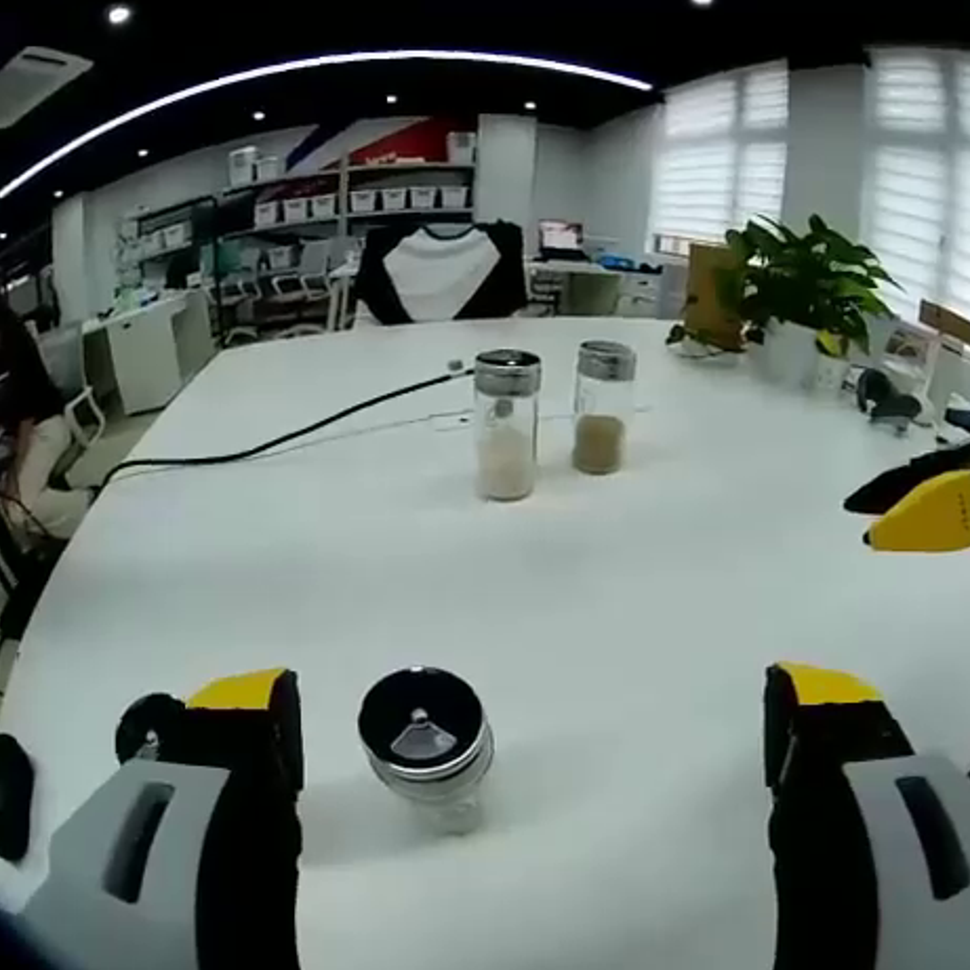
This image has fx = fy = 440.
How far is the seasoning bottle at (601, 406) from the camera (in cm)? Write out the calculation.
Actual span ≈ 5.5 cm
Edges: (576, 405), (633, 409)
Span in pixels = √((633 - 576)² + (409 - 405)²) = 57 px
Distance from the camera = focal length × actual span / span in pixels = 440 × 5.5 / 57 = 42.5 cm
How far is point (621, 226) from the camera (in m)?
4.032
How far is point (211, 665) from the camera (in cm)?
20.9
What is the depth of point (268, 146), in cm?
313.4
